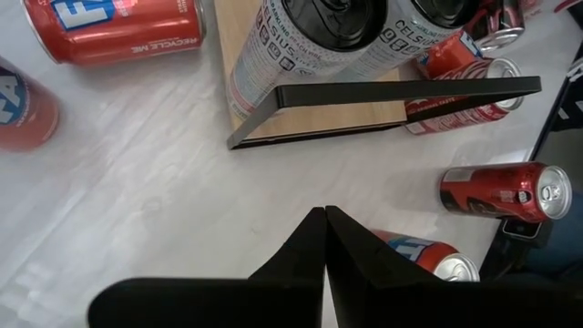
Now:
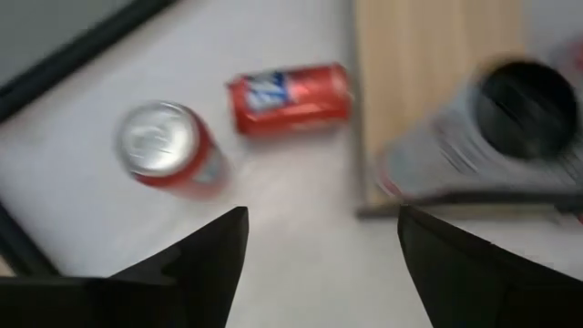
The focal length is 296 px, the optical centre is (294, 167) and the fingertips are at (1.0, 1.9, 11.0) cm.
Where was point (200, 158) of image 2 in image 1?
out of view
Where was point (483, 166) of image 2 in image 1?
[307, 60]
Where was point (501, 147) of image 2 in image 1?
[312, 34]
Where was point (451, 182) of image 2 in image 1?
[283, 84]
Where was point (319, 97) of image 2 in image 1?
[156, 8]
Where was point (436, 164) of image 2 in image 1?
[266, 65]
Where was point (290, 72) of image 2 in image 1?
out of view
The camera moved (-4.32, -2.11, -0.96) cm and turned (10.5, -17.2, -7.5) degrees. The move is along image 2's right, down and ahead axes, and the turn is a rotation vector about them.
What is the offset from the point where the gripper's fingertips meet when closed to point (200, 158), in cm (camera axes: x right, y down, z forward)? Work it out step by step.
In image 1: out of view, so can't triangulate
Depth by eye ≈ 21.0 cm
Right of the camera = (x - centre x) * depth / focal length = (200 - 294) * 21.0 / 296 = -6.7 cm
Down from the camera = (y - centre y) * depth / focal length = (158 - 167) * 21.0 / 296 = -0.6 cm
Offset = (right, down, depth) - fingertips = (-6.7, -0.6, 21.0) - (1.0, 1.9, 11.0) = (-7.7, -2.5, 10.0) cm
Between the fingers? no
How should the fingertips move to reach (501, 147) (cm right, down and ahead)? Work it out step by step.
In image 1: (312, 34)
Lens distortion: small
Corrected for the turn = (312, 34) rotated by (-10.5, 17.2, 7.5) degrees = (416, 97)
Shift in x = 416 - 501 = -85 px
Pixels from centre = 416 - 294 = 122 px
Depth = (focal length * move right - pixels from centre * move ahead) / shift = (296 * (-4.32) - 122 * (-0.96)) / (-85) = (-1278.72 - (-117.12)) / (-85) = -1161.6 / (-85) = 13.7 cm
Right of the camera ≈ 9.8 cm
Down from the camera ≈ -0.9 cm
Offset = (right, down, depth) - fingertips = (9.8, -0.9, 13.7) - (1.0, 1.9, 11.0) = (8.8, -2.8, 2.7) cm
Between the fingers? no
